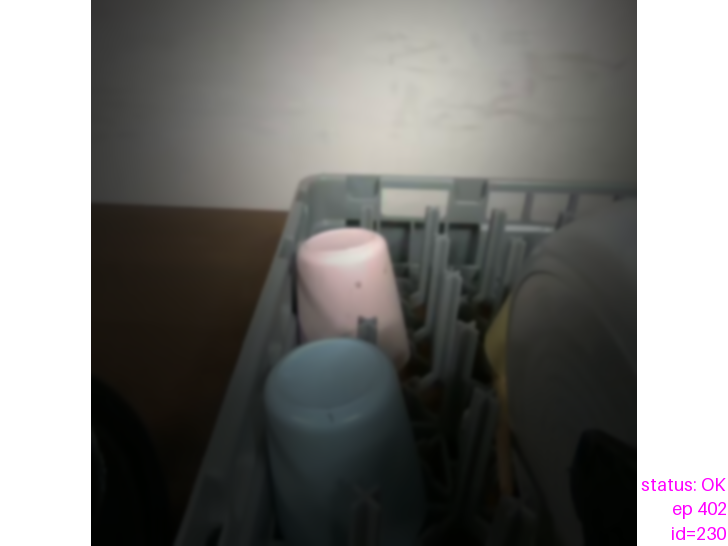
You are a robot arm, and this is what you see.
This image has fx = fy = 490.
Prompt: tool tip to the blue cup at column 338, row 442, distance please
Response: 9.8 cm

